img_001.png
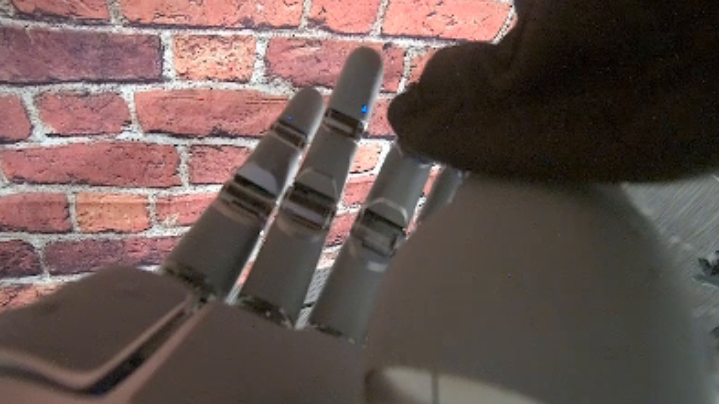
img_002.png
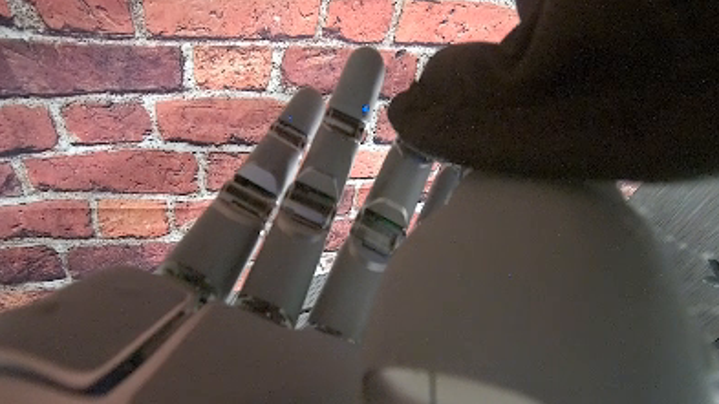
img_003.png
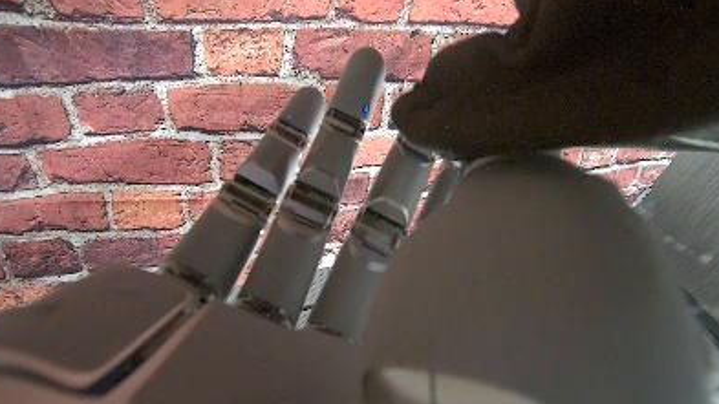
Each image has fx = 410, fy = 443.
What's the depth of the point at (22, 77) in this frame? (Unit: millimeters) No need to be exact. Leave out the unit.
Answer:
425
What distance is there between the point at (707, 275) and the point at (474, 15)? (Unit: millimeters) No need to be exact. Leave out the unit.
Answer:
1780
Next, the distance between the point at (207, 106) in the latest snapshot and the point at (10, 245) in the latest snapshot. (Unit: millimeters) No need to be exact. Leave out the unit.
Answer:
326
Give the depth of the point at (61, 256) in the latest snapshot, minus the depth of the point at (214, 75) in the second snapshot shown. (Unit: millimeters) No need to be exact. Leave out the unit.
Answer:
82
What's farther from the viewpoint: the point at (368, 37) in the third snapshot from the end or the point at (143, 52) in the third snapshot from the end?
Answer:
point at (368, 37) in the third snapshot from the end
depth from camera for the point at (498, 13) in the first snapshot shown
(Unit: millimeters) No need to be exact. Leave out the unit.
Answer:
570
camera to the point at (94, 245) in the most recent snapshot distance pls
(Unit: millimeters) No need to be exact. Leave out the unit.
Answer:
578
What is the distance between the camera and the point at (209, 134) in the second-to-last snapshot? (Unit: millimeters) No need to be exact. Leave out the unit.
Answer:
534
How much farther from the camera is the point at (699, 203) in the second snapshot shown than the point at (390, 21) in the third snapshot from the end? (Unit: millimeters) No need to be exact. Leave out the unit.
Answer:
1107
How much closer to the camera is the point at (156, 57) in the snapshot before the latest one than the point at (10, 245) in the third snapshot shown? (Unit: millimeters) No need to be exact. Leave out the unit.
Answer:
90
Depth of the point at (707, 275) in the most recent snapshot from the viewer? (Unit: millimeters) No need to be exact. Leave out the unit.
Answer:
1662
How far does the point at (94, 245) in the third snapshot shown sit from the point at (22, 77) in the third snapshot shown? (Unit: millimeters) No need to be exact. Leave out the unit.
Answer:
234
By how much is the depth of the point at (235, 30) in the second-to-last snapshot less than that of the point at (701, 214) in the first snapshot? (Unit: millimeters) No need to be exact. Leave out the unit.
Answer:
1153
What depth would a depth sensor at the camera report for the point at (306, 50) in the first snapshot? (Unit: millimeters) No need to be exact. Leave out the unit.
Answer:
511
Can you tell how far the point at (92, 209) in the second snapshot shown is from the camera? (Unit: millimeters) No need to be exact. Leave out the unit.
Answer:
546
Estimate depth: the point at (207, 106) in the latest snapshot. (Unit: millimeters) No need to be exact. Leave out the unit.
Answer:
508
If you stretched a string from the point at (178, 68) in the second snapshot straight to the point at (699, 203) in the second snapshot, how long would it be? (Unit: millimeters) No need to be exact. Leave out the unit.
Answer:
1964
